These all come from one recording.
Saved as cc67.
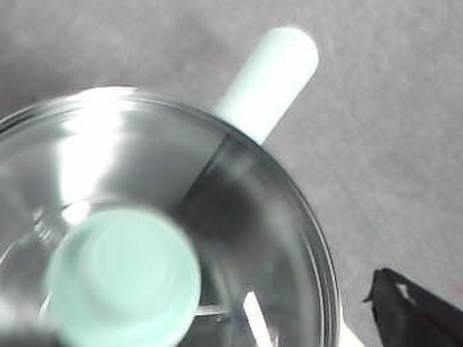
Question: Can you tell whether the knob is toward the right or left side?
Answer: left

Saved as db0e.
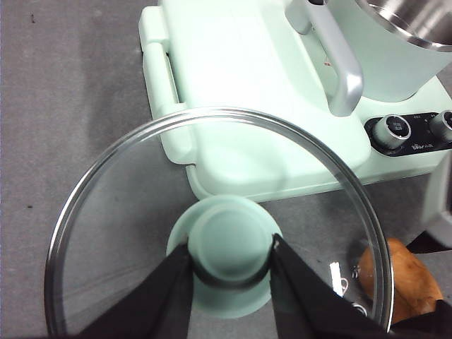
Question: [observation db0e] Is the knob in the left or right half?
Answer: right

